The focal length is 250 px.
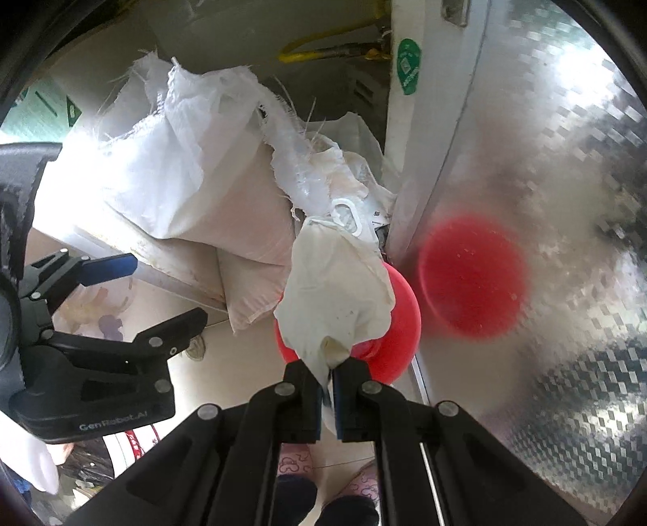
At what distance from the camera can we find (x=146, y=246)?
26.1 centimetres

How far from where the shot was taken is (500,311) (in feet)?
0.496

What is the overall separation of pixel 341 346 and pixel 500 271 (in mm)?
128

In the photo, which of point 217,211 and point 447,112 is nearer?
point 447,112

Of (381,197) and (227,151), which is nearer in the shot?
(227,151)

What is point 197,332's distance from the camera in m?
0.122

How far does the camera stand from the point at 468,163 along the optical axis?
13.2 centimetres

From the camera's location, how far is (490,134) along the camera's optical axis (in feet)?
0.319

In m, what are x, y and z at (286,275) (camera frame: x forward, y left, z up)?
(0.466, 0.075, 0.000)

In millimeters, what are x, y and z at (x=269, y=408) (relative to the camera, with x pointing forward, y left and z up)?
(67, 17, -42)

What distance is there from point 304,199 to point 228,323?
42.8 centimetres

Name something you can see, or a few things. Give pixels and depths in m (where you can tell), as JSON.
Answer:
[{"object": "white glove", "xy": [335, 299], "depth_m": 0.108}, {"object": "metal panel", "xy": [545, 182]}]

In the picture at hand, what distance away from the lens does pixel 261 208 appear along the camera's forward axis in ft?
1.087

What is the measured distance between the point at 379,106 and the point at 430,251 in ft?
0.756

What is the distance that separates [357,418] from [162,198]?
0.835 ft

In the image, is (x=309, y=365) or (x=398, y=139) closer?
(x=309, y=365)

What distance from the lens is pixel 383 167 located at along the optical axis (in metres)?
0.276

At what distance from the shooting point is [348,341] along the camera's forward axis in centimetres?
9.8
